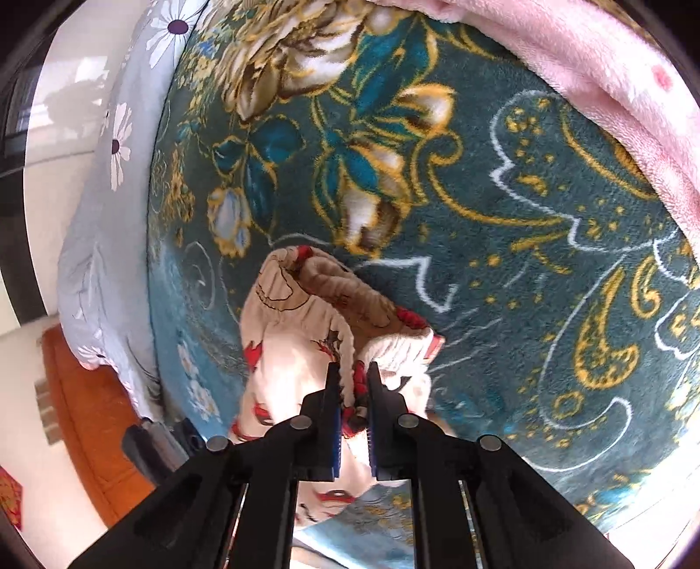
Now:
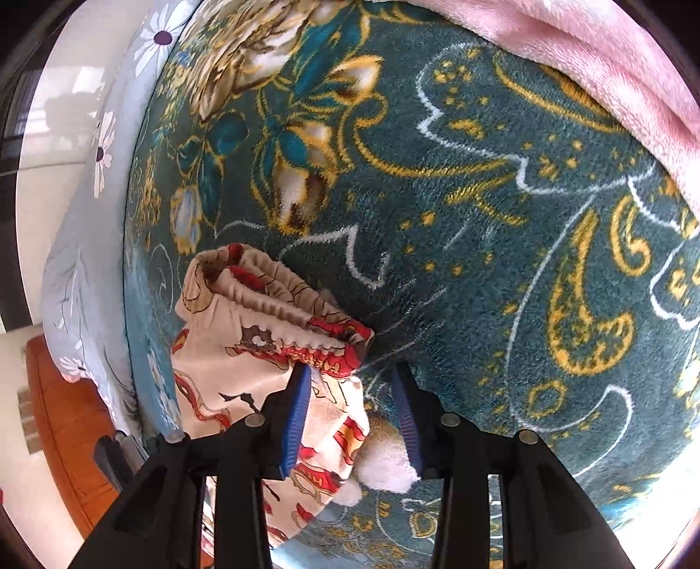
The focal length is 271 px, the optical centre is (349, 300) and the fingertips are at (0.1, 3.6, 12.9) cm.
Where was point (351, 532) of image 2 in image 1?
[390, 510]
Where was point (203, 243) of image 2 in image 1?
[253, 249]
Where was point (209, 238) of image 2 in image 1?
[261, 245]
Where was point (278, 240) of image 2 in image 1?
[346, 258]
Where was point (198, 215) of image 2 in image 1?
[246, 220]
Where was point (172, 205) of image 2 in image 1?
[210, 205]
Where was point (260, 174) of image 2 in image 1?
[323, 191]
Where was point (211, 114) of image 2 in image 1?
[253, 116]
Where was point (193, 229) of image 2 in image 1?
[240, 233]
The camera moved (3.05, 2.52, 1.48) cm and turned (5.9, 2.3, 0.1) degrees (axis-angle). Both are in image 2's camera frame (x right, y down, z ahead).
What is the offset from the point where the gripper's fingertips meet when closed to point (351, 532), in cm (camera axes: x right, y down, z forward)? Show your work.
Match in image 1: (390, 510)
Lens distortion: too large to triangulate
Depth ≈ 17.5 cm
Right of the camera ≈ 0.2 cm
Down from the camera ≈ 20.8 cm
From the fingertips = (right, down, depth) - fingertips = (0.2, 20.8, 17.5) - (0.1, 3.6, 12.9) = (0.1, 17.2, 4.6) cm
Would closing now pinch that exact spot? no
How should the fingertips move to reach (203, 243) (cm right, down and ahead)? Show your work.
Match in image 1: (253, 249)
Lens distortion: too large to triangulate
Depth ≈ 18.4 cm
Right of the camera ≈ -11.4 cm
Down from the camera ≈ -4.4 cm
From the fingertips = (right, down, depth) - fingertips = (-11.4, -4.4, 18.4) - (0.1, 3.6, 12.9) = (-11.5, -8.0, 5.5) cm
Would closing now pinch that exact spot? no
